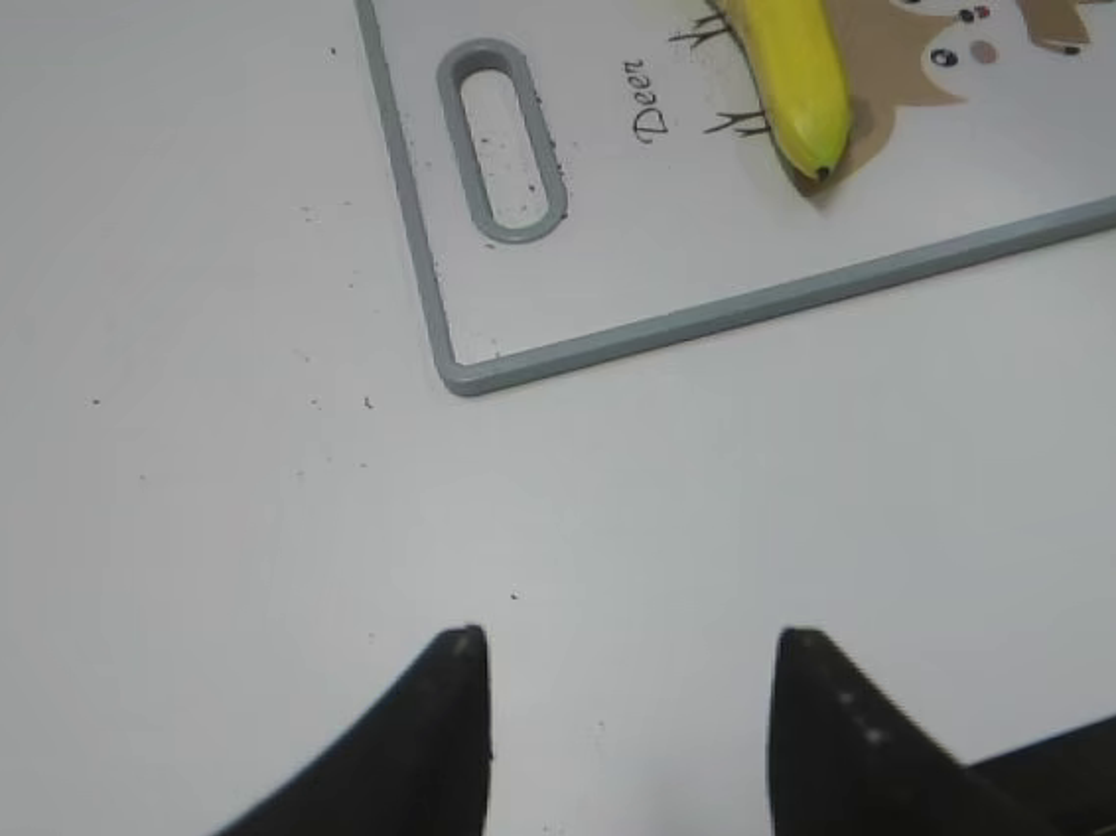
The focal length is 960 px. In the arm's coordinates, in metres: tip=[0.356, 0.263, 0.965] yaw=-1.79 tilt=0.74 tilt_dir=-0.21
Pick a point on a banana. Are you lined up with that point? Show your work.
Banana: pixel (787, 34)
Spot straight below the gripper: (621, 786)
Offset right in the picture ~ 0.064 m
Offset up in the picture ~ 0.281 m
Picture right, in the arm's axes = (cos(yaw), sin(yaw)) = (cos(-1.79), sin(-1.79)) = (-0.217, -0.976)
Picture up, in the arm's axes = (-sin(yaw), cos(yaw)) = (0.976, -0.217)
Move = offset right * picture right + offset up * picture up = 0.064 * (-0.217, -0.976) + 0.281 * (0.976, -0.217) = (0.260, -0.123) m
Goal = tip + move = (0.356, 0.263) + (0.260, -0.123) = (0.616, 0.140) m
Distance to move = sqrt(0.260**2 + (-0.123)**2) = 0.288 m
Lined up (within 0.02 m)? 0.288 >= 0.02, so no
